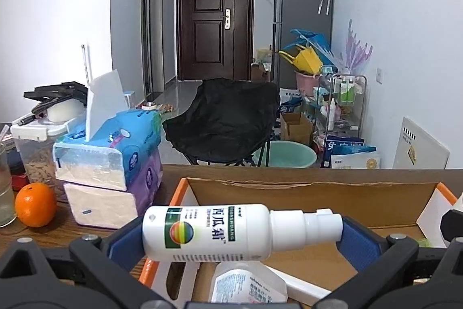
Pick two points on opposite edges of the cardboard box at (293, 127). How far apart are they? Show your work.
Physical span ~ 23.0 cm
Opposite edges: (281, 125), (312, 130)
Span in pixels = sqrt((312 - 281)**2 + (130 - 125)**2) = 31 px
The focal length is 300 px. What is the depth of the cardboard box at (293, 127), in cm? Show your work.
Distance = focal length * physical span / span in pixels = 300 * 23.0 / 31 = 222.6 cm
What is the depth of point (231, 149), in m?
1.466
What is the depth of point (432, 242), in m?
0.315
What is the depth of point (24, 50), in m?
2.305
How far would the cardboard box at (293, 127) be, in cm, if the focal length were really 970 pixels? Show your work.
Distance = focal length * physical span / span in pixels = 970 * 23.0 / 31 = 719.7 cm
